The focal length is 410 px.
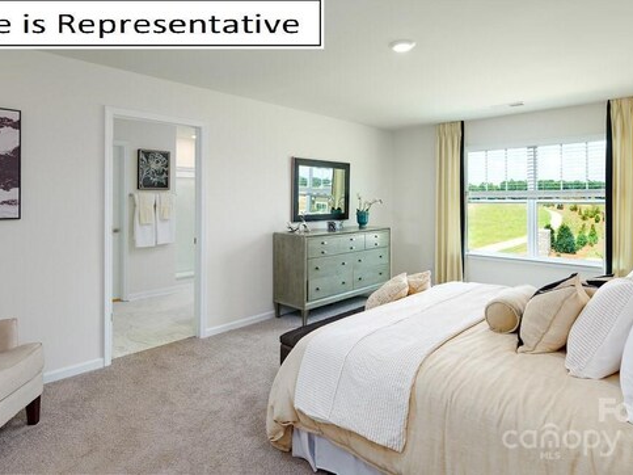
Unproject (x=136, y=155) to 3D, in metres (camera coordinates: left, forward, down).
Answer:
(2.38, 5.48, -1.09)

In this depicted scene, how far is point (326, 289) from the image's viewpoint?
4458 mm

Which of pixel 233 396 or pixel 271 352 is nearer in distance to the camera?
pixel 233 396

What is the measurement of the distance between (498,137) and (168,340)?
444cm

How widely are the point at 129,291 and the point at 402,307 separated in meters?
4.23

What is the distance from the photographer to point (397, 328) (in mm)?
2080

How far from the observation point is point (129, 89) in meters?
3.30

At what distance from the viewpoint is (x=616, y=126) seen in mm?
4258

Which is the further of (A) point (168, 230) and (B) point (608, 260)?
(A) point (168, 230)

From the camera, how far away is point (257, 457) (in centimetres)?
205

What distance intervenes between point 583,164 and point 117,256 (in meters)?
5.74

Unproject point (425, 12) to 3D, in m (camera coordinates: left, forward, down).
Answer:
(-0.61, 2.33, -1.26)

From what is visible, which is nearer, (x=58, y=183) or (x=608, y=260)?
(x=58, y=183)

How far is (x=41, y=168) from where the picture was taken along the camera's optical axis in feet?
9.43

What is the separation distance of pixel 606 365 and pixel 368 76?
273 cm

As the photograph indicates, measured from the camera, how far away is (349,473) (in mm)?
1852

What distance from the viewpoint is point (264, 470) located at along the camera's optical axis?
1952 millimetres

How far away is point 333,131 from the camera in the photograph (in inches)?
204

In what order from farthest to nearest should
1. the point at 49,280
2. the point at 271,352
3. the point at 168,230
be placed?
the point at 168,230, the point at 271,352, the point at 49,280

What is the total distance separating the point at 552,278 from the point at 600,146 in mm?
1535

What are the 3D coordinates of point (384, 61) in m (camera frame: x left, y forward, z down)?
(-0.51, 3.11, -1.32)

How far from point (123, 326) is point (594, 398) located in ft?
13.8

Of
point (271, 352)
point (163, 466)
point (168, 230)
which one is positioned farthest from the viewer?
point (168, 230)
